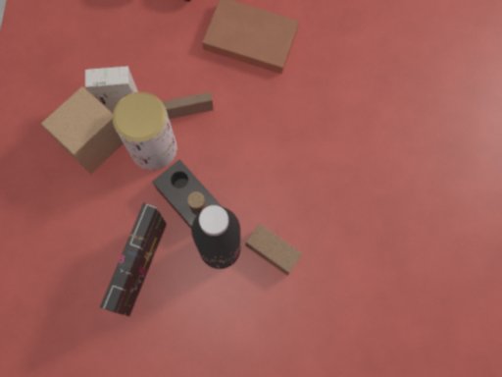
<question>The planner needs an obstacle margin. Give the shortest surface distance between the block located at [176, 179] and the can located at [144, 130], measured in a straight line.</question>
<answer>0.6 inches</answer>
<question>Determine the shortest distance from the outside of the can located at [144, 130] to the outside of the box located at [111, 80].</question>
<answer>1.3 inches</answer>
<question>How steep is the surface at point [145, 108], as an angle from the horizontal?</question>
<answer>0 deg</answer>
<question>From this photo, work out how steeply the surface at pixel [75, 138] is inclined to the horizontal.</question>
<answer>0 deg</answer>
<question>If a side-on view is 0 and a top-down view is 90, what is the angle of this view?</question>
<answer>74 deg</answer>
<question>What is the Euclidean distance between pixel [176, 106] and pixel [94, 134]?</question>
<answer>4.9 inches</answer>
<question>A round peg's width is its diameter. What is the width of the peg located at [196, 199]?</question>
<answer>0.8 inches</answer>
